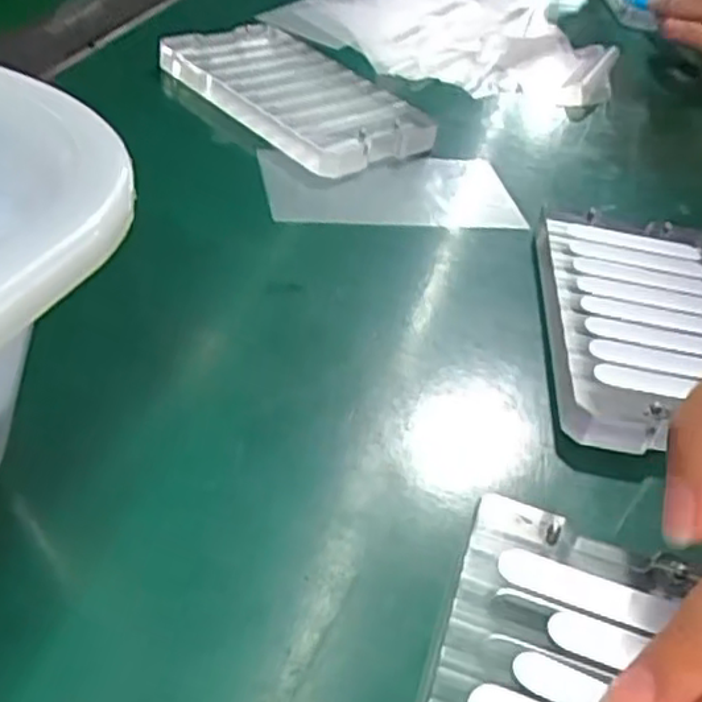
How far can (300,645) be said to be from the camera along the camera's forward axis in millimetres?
178

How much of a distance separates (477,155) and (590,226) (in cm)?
7.7

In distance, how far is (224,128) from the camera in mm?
357

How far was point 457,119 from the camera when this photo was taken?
392mm

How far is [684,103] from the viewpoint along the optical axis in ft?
1.506

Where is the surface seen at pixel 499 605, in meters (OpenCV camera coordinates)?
(0.033, 0.056, 0.180)

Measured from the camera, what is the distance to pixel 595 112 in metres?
0.431

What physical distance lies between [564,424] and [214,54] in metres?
0.255

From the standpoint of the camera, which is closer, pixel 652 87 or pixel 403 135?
pixel 403 135

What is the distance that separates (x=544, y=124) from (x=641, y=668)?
302 millimetres

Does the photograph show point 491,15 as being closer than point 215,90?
No

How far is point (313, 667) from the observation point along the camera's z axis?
17.4cm

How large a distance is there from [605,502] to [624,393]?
0.037 meters

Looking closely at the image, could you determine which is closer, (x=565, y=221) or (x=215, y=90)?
(x=565, y=221)

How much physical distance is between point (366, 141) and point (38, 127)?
18.9 cm

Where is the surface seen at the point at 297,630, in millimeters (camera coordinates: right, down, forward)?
(-12, 62, 180)

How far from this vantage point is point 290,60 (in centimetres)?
39.5

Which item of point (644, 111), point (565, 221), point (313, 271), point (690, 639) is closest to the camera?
point (690, 639)

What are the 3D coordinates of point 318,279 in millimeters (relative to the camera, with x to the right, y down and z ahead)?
(-11, -24, 280)

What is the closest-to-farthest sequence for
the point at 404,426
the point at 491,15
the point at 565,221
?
the point at 404,426 < the point at 565,221 < the point at 491,15

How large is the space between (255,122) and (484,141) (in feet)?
0.346

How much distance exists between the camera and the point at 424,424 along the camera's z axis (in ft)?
0.774

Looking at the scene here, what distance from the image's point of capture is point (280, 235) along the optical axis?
29.8 centimetres
